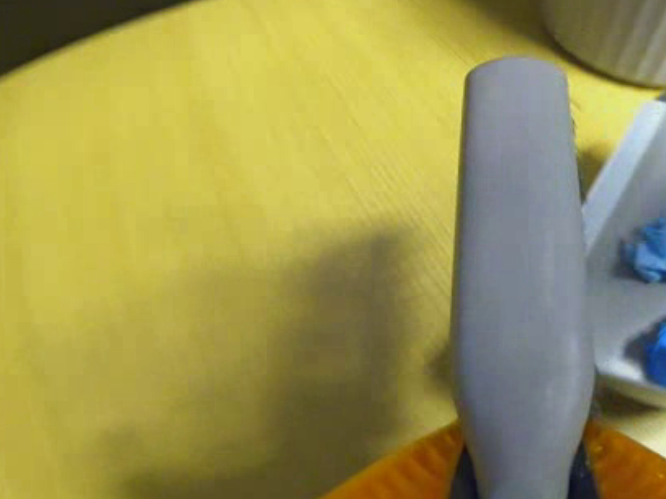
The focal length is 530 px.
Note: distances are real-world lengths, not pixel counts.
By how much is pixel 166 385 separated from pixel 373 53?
0.275m

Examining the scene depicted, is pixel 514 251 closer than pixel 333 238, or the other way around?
pixel 514 251

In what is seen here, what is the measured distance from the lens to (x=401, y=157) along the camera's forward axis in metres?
0.294

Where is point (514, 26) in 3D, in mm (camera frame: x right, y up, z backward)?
(131, 196, -351)

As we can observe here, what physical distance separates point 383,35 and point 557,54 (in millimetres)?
132

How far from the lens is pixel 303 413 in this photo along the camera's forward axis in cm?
22.7

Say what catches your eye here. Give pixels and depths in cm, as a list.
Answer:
- broom (521,242): 11.5 cm

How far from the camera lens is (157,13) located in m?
0.404

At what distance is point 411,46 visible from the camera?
1.141 feet

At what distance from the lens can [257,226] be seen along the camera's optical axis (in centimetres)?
28.0

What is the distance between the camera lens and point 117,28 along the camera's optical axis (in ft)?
1.308

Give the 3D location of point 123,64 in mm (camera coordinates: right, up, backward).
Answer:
(-178, 150, -370)

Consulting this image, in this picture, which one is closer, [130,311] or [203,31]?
[130,311]

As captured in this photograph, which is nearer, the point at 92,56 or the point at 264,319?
the point at 264,319

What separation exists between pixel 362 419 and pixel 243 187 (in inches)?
6.08

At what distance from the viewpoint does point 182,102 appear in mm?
338

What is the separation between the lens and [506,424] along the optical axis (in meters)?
0.103

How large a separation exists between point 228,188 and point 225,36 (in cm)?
16.6
